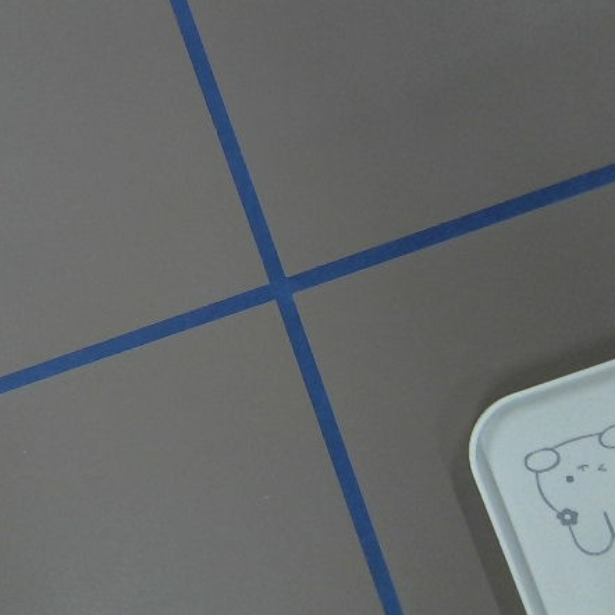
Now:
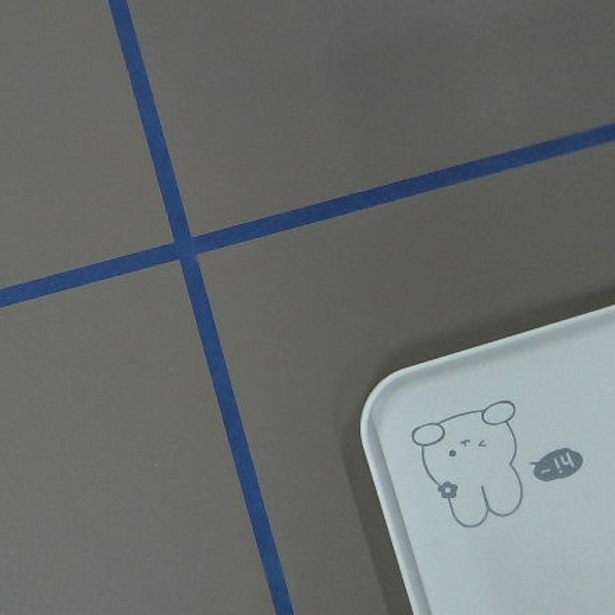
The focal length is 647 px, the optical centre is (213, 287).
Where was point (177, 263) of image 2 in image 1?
[274, 303]
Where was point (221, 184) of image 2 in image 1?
[311, 224]
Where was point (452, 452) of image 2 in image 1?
[570, 478]
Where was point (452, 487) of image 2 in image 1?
[572, 514]
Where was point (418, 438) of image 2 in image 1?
[531, 465]
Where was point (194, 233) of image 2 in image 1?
[288, 273]
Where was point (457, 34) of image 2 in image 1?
[539, 53]
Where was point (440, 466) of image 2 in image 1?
[557, 493]
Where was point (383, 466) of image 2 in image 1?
[496, 494]
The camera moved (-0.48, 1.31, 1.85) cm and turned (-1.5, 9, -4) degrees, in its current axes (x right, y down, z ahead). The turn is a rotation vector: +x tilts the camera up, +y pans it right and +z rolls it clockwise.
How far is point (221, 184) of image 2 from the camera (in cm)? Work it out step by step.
In image 1: (311, 224)
Lens distortion: small
With the camera's turn undone = (311, 224) rotated by (1.5, -9, 4) degrees = (214, 211)
Shift in y = 211 - 184 = 27 px
Pixels from centre = 211 - 287 = -76 px
Depth = (focal length · move down - pixels from centre · move ahead) / shift = (647 · 1.31 - (-76) · 1.85) / 27 = (847.57 - (-140.6)) / 27 = 988.17 / 27 = 36.6 cm
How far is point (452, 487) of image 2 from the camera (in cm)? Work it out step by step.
In image 1: (572, 514)
Lens distortion: small
With the camera's turn undone = (572, 514) rotated by (1.5, -9, 4) degrees = (432, 500)
Shift in x = 432 - 452 = -20 px
Pixels from centre = 432 - 213 = 219 px
Depth = (focal length · move right - pixels from centre · move ahead) / shift = (647 · (-0.48) - 219 · 1.85) / (-20) = (-310.56 - 405.15) / (-20) = -715.71 / (-20) = 35.8 cm
